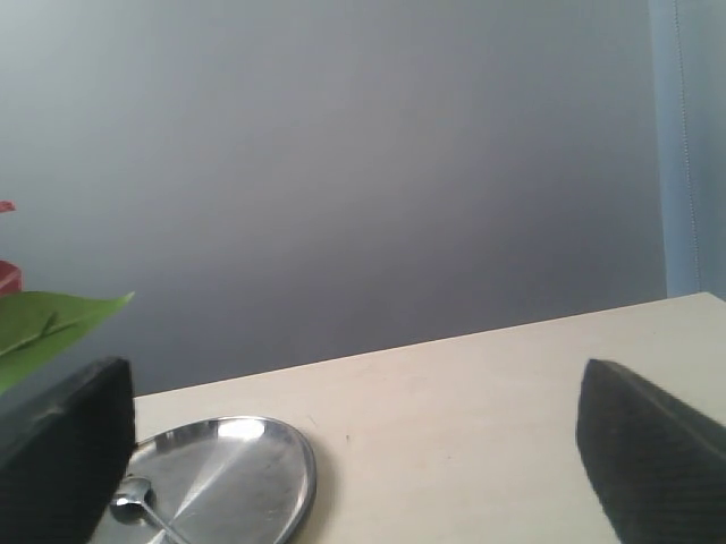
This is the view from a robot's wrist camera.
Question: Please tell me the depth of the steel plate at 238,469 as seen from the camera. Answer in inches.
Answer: 20.9 inches or so.

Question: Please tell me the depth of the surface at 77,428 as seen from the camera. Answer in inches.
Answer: 3.8 inches or so.

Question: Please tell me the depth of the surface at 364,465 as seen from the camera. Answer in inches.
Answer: 19.8 inches or so.

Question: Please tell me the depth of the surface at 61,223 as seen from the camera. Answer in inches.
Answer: 38.0 inches or so.

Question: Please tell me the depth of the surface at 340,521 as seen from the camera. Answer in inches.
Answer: 17.4 inches or so.

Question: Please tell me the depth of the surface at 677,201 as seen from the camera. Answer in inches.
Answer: 36.5 inches or so.

